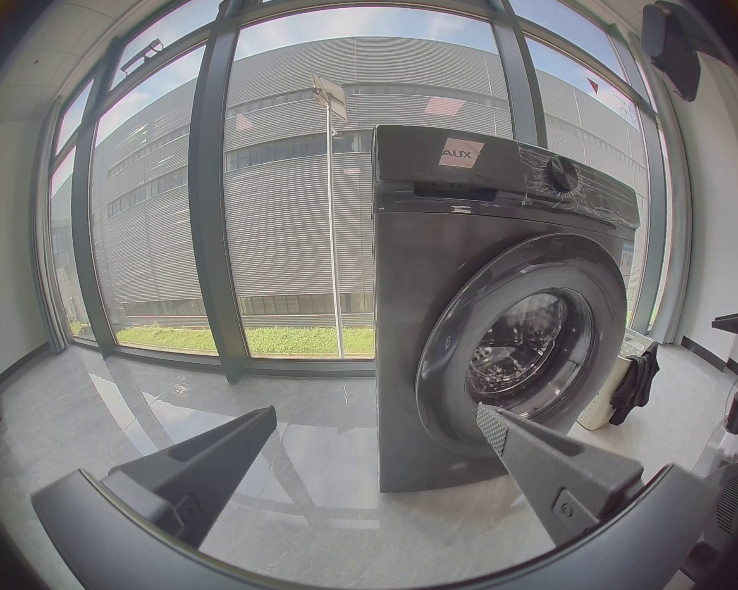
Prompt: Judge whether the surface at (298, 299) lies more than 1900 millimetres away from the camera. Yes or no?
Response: No

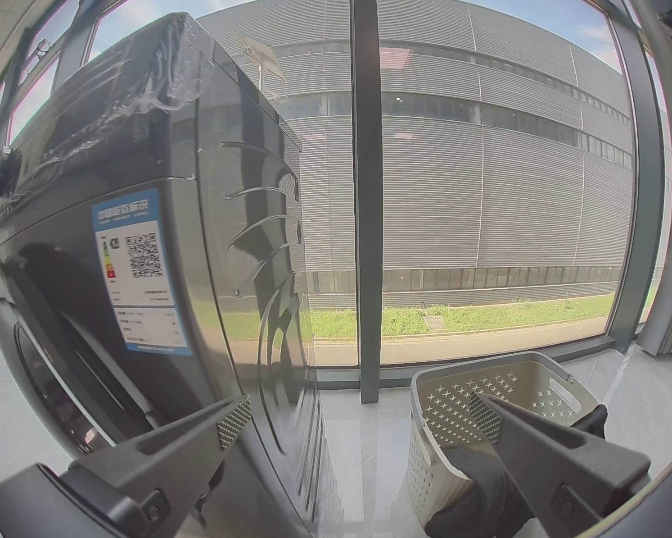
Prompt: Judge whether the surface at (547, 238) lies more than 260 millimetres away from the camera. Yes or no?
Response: Yes

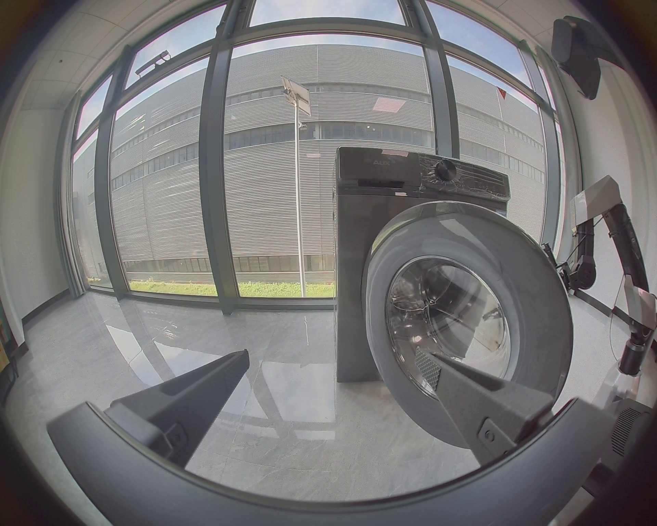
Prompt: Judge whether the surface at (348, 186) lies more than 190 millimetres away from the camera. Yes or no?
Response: Yes

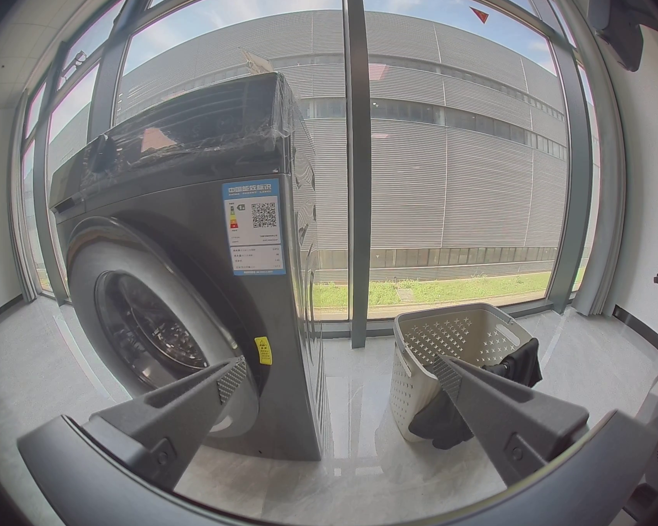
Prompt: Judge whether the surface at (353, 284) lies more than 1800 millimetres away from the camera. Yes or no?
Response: No

